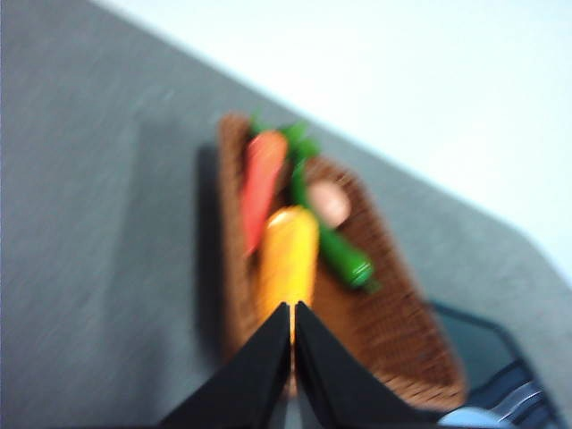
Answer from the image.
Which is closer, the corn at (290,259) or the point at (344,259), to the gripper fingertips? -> The corn sits closer.
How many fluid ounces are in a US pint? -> 16 fluid ounces
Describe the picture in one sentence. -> A brown basket holding red, orange-yellow, green and pinkish food-like items sits on a grey surface, with black gripper tips at the bottom edge.
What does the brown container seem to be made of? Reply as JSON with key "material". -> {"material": "wicker"}
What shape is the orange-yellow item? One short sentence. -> It is long and rounded, like a thick cylinder.
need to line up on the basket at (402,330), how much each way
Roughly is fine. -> 94mm right and 146mm down in the end effector's frame.
